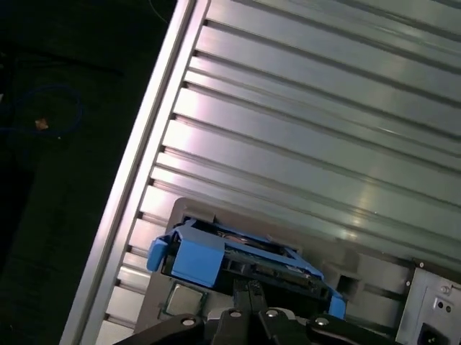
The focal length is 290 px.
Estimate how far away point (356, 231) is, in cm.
32.5
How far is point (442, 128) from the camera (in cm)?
33.1
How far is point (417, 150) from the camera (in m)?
0.330
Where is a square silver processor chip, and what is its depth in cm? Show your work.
Location: (184, 300)
Edge pixels: (169, 297), (200, 307)
Size in the image = sqrt((200 - 169)**2 + (307 - 297)**2) = 33 px
True size ~ 3.4 cm
Depth = focal length * true size / size in the image = 290 * 3.4 / 33 = 29.9 cm
